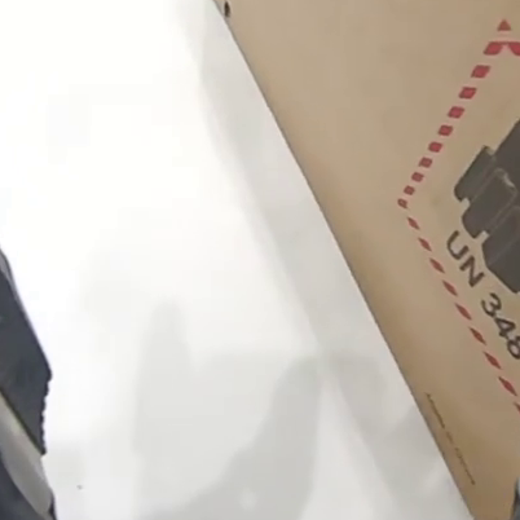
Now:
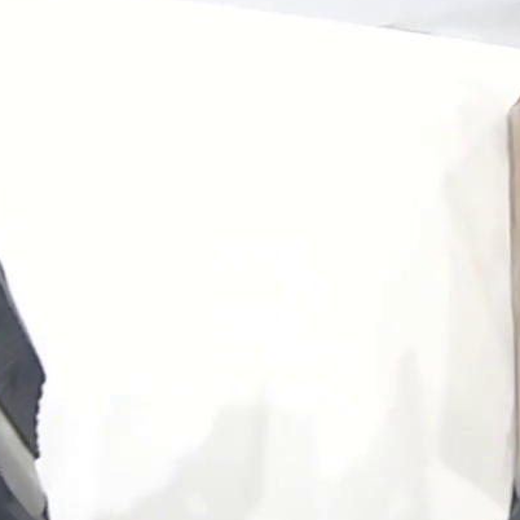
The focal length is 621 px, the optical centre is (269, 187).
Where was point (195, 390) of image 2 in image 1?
[58, 81]
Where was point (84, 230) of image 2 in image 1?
out of view
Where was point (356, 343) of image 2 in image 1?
[195, 43]
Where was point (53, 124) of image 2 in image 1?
out of view
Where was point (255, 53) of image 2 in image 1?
out of view
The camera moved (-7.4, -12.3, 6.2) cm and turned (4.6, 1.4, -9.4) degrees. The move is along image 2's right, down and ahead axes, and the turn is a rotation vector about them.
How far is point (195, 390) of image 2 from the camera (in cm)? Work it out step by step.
Match in image 1: (58, 81)
Lens distortion: small
Corrected for the turn = (58, 81) rotated by (-4.6, -1.4, 9.4) degrees = (60, 97)
Shift in y = 97 - 390 = -293 px
Pixels from centre = 97 - 187 = -90 px
Depth = (focal length × move down - pixels from centre × move ahead) / shift = (621 × (-12.3) - (-90) × 6.2) / (-293) = (-7638.3 - (-558)) / (-293) = -7080.3 / (-293) = 24.2 cm
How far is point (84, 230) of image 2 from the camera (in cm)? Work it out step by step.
Match in image 1: out of view, so can't triangulate
Depth by eye ≈ 26.3 cm
